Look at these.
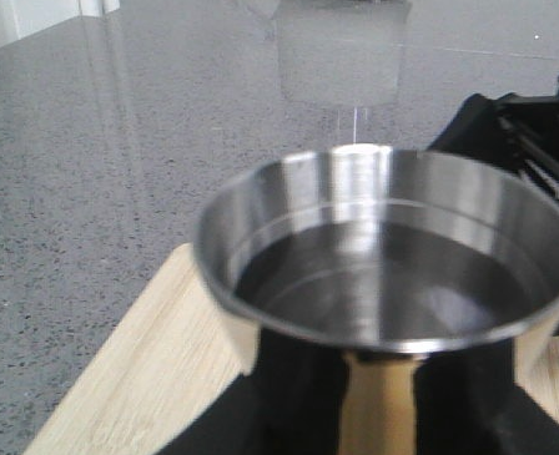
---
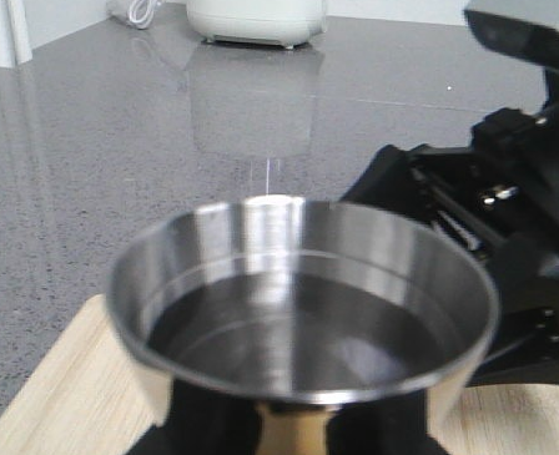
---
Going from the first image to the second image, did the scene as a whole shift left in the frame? Yes
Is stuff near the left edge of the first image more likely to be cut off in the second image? Yes
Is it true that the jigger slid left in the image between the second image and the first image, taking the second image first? No
